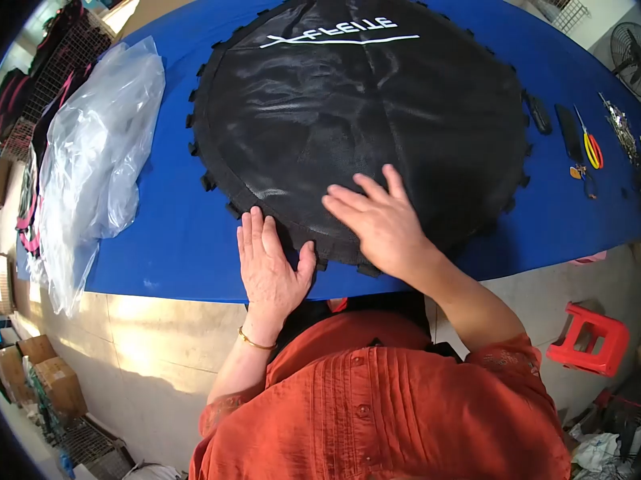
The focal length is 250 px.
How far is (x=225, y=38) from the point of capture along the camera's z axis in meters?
0.424

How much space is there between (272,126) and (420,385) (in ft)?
1.437

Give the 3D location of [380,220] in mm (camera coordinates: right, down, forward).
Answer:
(78, -25, 312)

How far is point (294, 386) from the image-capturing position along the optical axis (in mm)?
227

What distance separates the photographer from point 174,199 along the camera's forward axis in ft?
1.301

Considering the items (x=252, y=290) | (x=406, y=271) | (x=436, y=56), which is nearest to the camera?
(x=406, y=271)

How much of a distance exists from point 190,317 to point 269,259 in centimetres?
113.3

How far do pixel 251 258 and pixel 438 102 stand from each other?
0.445 metres

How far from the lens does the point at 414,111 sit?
1.278ft

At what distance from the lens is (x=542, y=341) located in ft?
3.698

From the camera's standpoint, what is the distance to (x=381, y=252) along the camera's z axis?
0.314 metres

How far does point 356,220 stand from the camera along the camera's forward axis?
330mm

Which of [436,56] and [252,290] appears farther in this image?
[436,56]

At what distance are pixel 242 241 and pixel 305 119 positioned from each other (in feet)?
0.764

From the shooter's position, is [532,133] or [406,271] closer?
[406,271]

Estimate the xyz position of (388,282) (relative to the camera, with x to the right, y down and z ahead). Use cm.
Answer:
(10.5, 6.7, 36.8)

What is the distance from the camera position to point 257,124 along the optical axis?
0.398 metres

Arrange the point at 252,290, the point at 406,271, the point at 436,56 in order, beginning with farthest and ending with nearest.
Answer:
1. the point at 436,56
2. the point at 252,290
3. the point at 406,271

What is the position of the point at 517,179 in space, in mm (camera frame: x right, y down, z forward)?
(379, -119, 356)

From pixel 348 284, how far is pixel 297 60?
0.457 metres

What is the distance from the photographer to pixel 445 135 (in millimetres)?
380

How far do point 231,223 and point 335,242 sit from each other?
0.172m
